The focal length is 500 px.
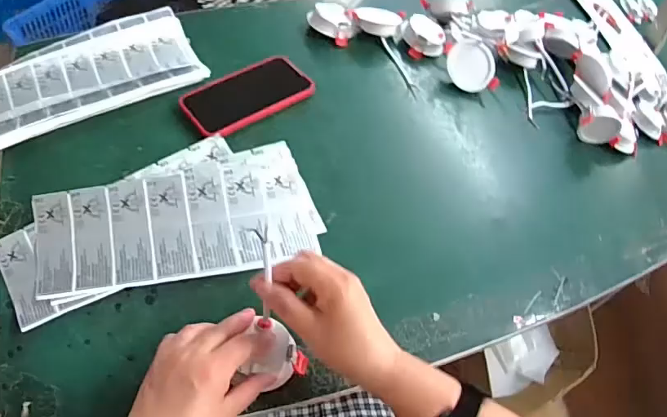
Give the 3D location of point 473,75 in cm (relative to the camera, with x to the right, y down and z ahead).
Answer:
(20.6, -18.2, 67.6)

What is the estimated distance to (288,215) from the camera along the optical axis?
21.15 inches

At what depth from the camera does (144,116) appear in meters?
0.588

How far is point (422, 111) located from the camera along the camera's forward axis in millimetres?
665

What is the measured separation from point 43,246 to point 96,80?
0.256 m

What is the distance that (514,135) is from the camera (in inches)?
26.56

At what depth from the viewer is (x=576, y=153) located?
0.676 metres

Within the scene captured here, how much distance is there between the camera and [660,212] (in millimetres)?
641

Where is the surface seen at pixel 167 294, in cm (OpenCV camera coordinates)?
(-16.0, 8.6, 46.7)

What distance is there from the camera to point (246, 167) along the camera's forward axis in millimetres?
554

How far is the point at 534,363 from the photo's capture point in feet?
3.630

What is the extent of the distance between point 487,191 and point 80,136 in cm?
51.3

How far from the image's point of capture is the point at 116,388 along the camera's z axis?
0.407 m

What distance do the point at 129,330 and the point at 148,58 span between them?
0.383 meters

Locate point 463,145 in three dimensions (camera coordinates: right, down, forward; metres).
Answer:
(0.174, -0.080, 0.646)
